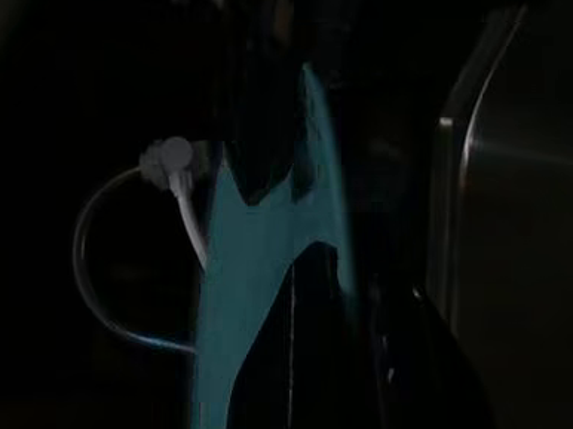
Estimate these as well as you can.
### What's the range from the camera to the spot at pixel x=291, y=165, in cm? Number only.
14.4

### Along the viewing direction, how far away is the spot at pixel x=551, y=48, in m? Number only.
0.425

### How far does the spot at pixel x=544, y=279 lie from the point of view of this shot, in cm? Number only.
49.7

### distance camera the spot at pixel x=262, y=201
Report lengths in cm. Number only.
16.8

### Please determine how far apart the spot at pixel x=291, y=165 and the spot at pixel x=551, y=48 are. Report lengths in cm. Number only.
35.3

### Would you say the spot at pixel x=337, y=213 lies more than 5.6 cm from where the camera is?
Yes.

